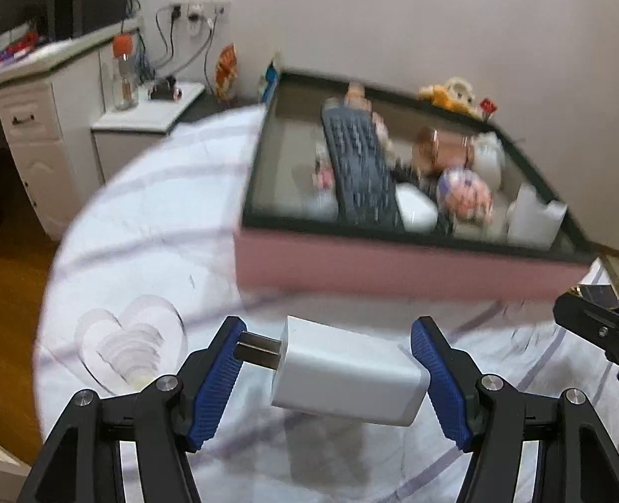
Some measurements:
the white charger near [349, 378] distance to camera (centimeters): 9
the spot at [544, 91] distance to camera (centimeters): 94
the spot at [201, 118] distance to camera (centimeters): 91
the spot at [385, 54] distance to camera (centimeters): 95
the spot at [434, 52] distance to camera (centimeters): 92
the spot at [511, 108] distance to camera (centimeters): 104
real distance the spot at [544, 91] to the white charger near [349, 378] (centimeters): 153
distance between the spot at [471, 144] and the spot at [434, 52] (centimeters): 95
